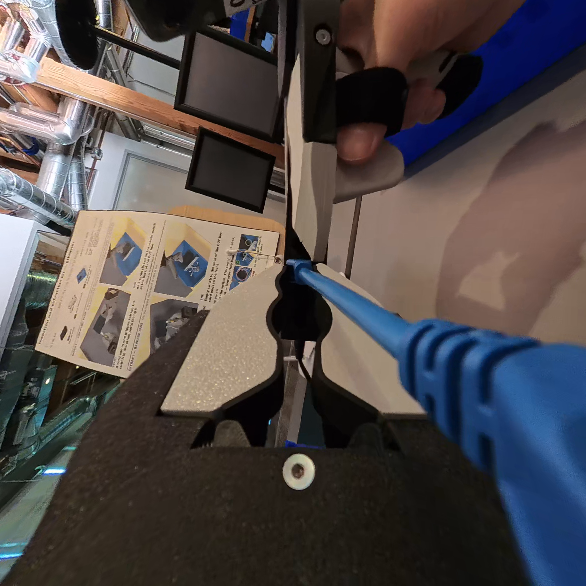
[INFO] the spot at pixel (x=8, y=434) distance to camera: 3.2m
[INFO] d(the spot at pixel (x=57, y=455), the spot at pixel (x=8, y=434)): 2.0m
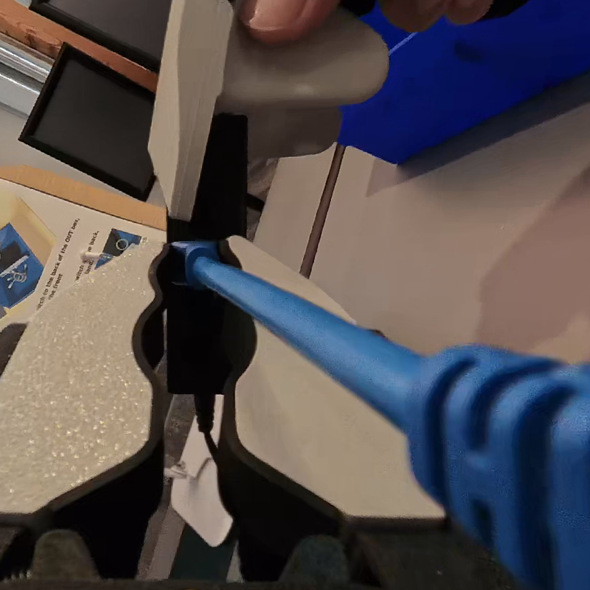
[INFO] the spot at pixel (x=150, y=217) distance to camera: 0.5m
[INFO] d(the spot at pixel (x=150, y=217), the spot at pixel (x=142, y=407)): 0.4m
